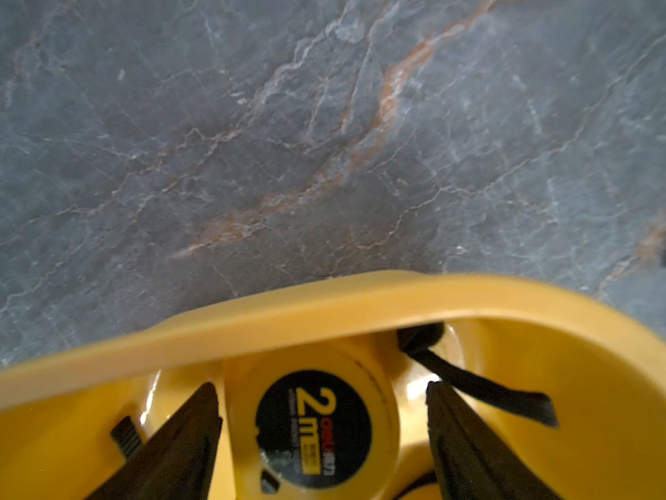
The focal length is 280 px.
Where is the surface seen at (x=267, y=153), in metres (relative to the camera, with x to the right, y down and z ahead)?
(-0.024, -0.033, 0.101)

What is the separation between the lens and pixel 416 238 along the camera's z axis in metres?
0.11

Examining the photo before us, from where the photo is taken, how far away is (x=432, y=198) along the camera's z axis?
0.10 m

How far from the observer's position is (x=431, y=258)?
10.7 cm

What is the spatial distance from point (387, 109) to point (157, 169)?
0.286 feet

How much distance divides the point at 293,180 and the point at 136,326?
83 mm

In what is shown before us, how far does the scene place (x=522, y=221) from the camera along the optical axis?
107 mm

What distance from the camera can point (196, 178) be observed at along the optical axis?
3.98 inches

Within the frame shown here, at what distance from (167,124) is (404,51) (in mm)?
88

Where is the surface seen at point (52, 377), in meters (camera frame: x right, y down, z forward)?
(-0.044, 0.019, 0.042)

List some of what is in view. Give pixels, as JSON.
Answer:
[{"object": "yellow tape measure", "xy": [313, 428]}]

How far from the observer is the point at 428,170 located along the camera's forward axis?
0.10 meters

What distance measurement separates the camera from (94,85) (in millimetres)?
96

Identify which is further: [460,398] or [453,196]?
[453,196]

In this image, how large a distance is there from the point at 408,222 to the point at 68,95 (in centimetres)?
13.3

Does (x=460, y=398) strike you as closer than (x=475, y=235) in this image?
Yes

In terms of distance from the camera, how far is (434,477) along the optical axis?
113 millimetres
